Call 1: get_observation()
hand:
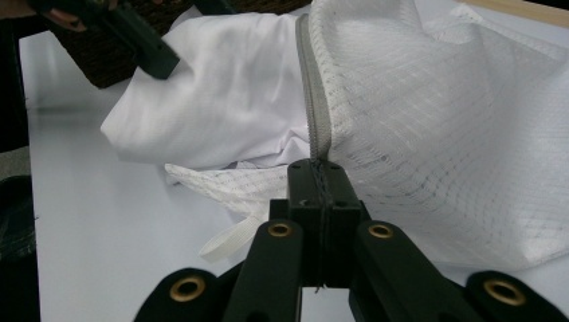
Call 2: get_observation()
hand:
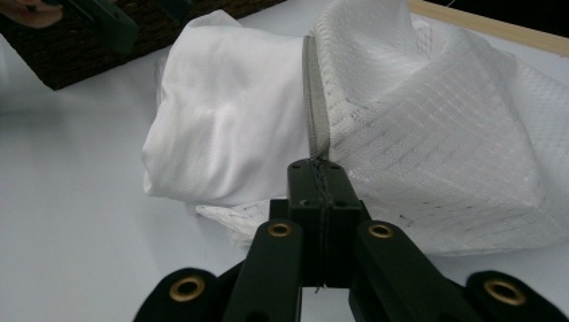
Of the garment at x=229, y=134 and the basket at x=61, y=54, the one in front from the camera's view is the garment.
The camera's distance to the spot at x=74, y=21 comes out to 31.1 centimetres.
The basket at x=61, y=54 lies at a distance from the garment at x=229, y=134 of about 29.7 centimetres.
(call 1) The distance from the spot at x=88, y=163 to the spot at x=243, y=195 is 18.2 centimetres.
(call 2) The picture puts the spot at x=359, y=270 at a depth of 7.1 centimetres.
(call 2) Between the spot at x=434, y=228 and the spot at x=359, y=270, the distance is 7.4 centimetres.
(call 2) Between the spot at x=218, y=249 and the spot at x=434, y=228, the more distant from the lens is the spot at x=218, y=249.
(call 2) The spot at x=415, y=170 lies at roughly 11.1 centimetres from the camera.
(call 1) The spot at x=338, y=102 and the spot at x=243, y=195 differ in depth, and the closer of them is the spot at x=338, y=102.
